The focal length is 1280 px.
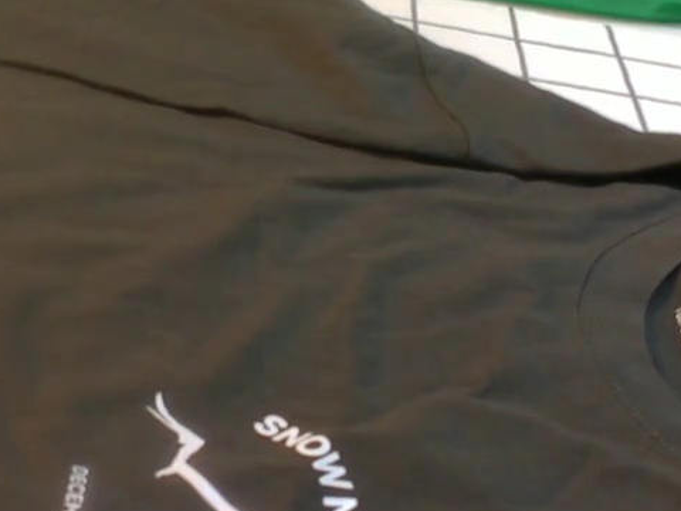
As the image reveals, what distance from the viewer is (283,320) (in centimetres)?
39.6

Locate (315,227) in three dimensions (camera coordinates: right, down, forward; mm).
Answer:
(-9, -9, 441)

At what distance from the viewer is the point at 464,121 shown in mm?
516

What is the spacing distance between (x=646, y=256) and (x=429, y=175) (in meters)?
0.085

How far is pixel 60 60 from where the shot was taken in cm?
50.6

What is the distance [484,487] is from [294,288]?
0.321ft

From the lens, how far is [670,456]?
14.55 inches

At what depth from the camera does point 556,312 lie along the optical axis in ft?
1.383

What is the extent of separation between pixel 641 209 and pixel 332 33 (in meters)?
0.156

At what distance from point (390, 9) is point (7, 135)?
0.744 ft

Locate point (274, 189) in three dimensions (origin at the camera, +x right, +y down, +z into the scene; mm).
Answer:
(-23, -23, 457)

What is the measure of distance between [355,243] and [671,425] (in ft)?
0.401

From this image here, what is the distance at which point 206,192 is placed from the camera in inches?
17.61

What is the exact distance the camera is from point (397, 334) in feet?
1.307

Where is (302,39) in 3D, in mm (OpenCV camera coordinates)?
(-16, -91, 549)

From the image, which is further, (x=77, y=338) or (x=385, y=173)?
(x=385, y=173)

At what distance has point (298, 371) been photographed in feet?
1.233

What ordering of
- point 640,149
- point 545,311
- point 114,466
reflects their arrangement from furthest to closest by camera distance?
point 640,149, point 545,311, point 114,466

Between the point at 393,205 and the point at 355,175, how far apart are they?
0.022 m

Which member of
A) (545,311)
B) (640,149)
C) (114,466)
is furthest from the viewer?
(640,149)

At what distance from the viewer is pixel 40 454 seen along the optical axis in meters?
0.330

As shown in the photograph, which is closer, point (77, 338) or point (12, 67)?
point (77, 338)

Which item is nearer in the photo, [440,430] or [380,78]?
[440,430]
